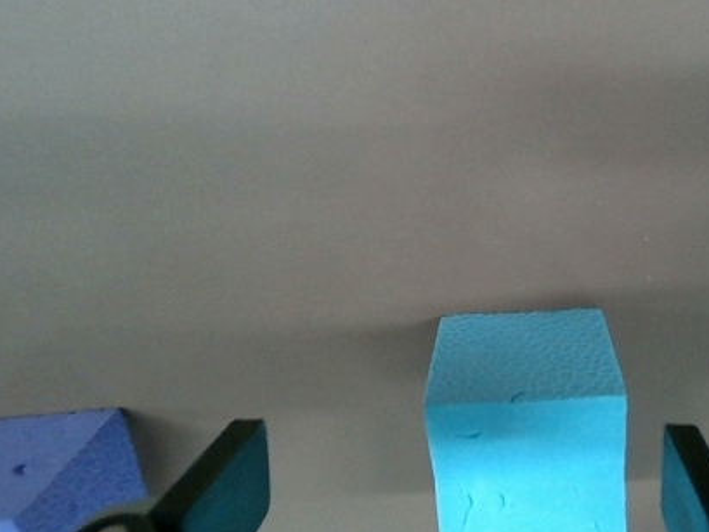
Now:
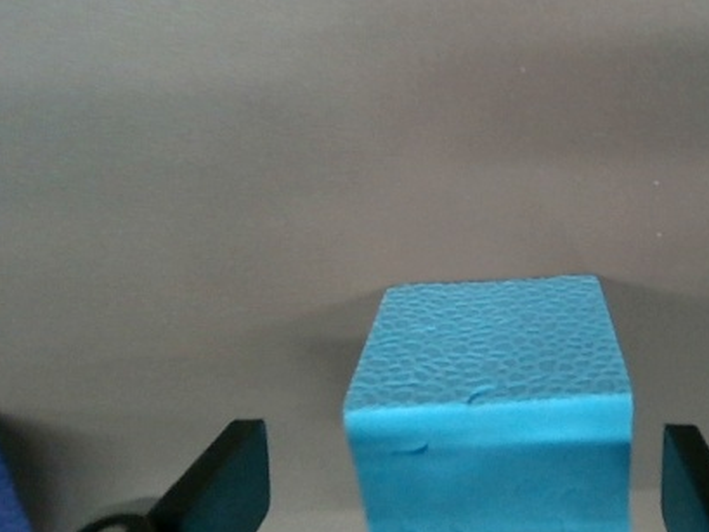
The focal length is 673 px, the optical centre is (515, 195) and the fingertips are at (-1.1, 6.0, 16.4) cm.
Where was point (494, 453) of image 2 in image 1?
[529, 438]
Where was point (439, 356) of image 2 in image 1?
[487, 368]
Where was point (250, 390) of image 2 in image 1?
[334, 392]
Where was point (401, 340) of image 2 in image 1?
[458, 357]
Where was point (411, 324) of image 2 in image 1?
[464, 345]
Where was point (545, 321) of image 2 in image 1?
[563, 343]
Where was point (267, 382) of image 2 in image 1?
[347, 386]
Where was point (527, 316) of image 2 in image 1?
[550, 339]
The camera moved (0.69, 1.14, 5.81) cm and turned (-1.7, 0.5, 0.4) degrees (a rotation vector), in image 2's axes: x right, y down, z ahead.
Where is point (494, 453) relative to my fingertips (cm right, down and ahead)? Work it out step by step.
Match in image 1: (529, 438)
Lens distortion: small
With the camera's turn undone = (529, 438) rotated by (1.7, -0.5, -0.4) degrees = (525, 416)
Shift in y = 416 - 453 = -37 px
Pixels from centre = 416 - 195 = 221 px
Depth = (focal length · move down - pixels from centre · move ahead) / shift = (673 · 1.14 - 221 · 5.81) / (-37) = (767.22 - 1284.01) / (-37) = -516.79 / (-37) = 14.0 cm
Right of the camera = (x - centre x) · depth / focal length = (494 - 515) · 14.0 / 673 = -0.4 cm
Down from the camera = (y - centre y) · depth / focal length = (453 - 195) · 14.0 / 673 = 5.4 cm
From the fingertips = (right, down, depth) - fingertips = (-0.4, 5.4, 14.0) - (-1.1, 6.0, 16.4) = (0.7, -0.6, -2.4) cm
Between the fingers? yes
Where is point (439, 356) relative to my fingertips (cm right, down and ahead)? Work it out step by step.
Match in image 1: (487, 368)
Lens distortion: small
With the camera's turn undone = (487, 368) rotated by (1.7, -0.5, -0.4) degrees = (482, 347)
Shift in x = 482 - 439 = 43 px
Pixels from centre = 482 - 515 = -33 px
Depth = (focal length · move right - pixels from centre · move ahead) / shift = (673 · 0.69 - (-33) · 5.81) / 43 = (464.37 - (-191.73)) / 43 = 656.1 / 43 = 15.3 cm
Right of the camera = (x - centre x) · depth / focal length = (439 - 515) · 15.3 / 673 = -1.7 cm
Down from the camera = (y - centre y) · depth / focal length = (356 - 195) · 15.3 / 673 = 3.7 cm
From the fingertips = (right, down, depth) - fingertips = (-1.7, 3.7, 15.3) - (-1.1, 6.0, 16.4) = (-0.6, -2.3, -1.1) cm
Between the fingers? no
